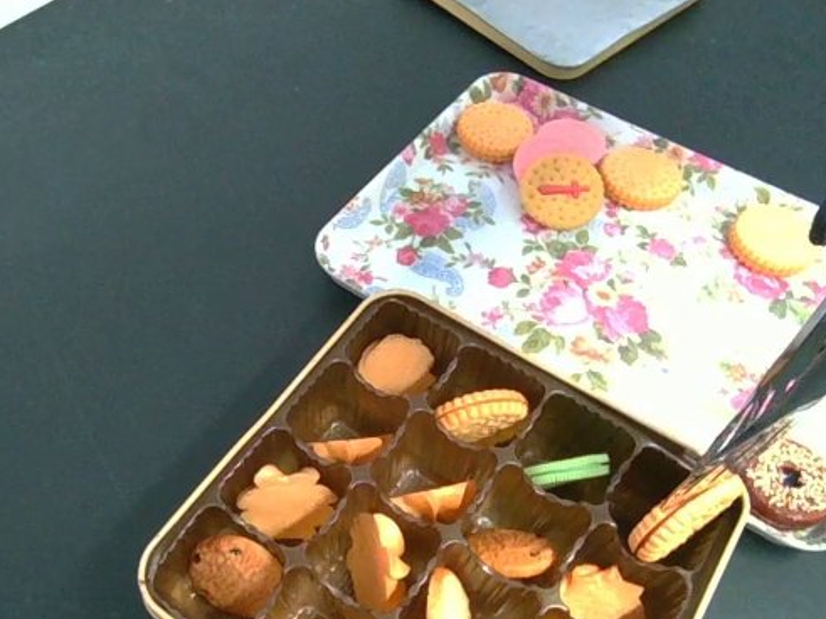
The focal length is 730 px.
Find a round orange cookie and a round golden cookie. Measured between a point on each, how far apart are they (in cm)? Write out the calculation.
Round orange cookie: pixel (769, 241), depth ≈ 41.4 cm
Round golden cookie: pixel (640, 172), depth ≈ 43.7 cm
Offset across the image ≈ 7.9 cm
Depth offset = 43.7 - 41.4 = 2.3 cm
Total distance = √(offset across the image² + depth offset²) = √(7.9² + 2.3²) = 8.2 cm
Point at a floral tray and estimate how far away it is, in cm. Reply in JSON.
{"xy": [624, 300], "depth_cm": 40.3}
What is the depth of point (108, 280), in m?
0.414
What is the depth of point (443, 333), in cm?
33.1
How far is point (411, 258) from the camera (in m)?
0.419
